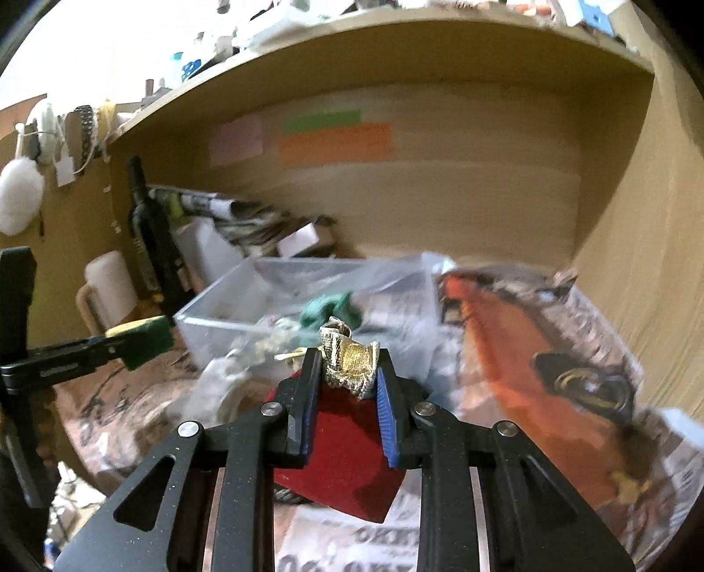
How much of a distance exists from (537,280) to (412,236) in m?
0.23

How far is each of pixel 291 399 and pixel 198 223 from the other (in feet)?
1.31

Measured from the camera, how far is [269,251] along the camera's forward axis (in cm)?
43.2

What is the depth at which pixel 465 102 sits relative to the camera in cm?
29.9

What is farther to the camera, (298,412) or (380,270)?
(380,270)

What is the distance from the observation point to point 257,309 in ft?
1.26

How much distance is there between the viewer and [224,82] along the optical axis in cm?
21.8

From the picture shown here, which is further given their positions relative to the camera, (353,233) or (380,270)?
(353,233)

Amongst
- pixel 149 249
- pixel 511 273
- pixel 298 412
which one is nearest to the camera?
pixel 298 412

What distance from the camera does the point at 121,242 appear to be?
369 mm

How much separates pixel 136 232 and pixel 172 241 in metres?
0.07

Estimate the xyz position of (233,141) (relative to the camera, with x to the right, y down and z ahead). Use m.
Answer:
(-0.222, -0.296, 0.445)

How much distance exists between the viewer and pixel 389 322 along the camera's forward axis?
0.35m

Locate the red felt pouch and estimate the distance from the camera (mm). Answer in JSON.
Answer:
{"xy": [348, 458], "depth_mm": 106}

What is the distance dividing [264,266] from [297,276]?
55 mm

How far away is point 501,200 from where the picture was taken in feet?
1.16

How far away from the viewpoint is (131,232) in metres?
0.32

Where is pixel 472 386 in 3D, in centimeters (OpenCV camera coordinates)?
(12.5, 9.4, 23.5)
